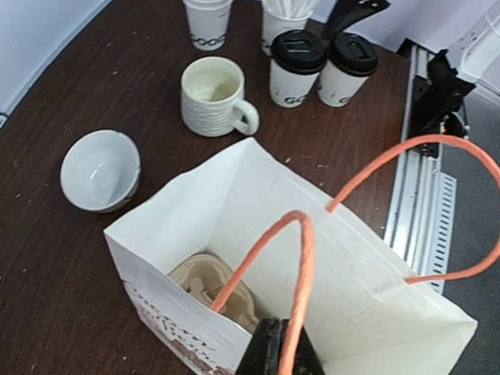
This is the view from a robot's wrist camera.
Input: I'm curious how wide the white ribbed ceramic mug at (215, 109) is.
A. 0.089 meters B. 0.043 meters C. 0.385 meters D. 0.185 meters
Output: A
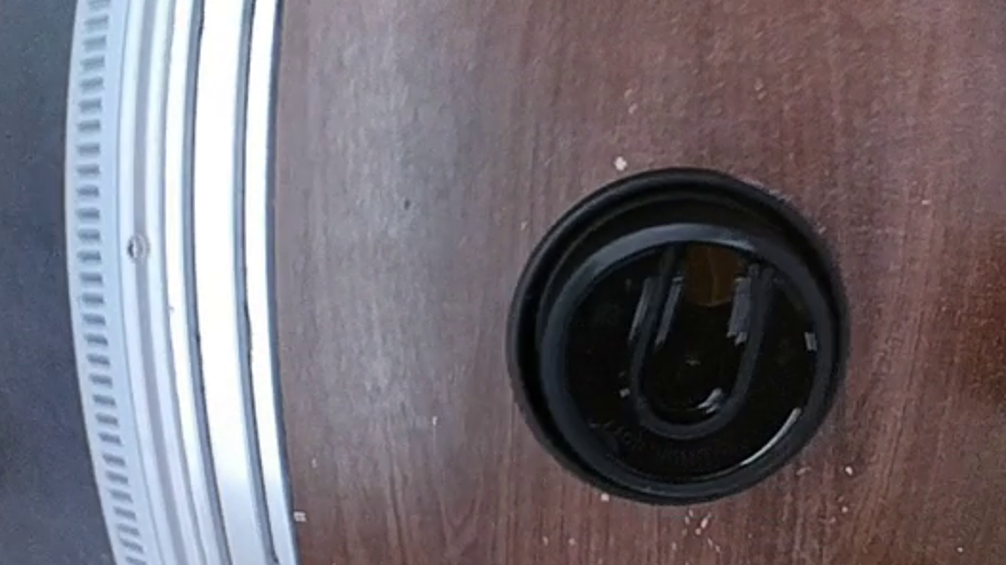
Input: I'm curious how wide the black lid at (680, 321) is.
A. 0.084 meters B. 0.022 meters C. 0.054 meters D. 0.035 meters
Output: A
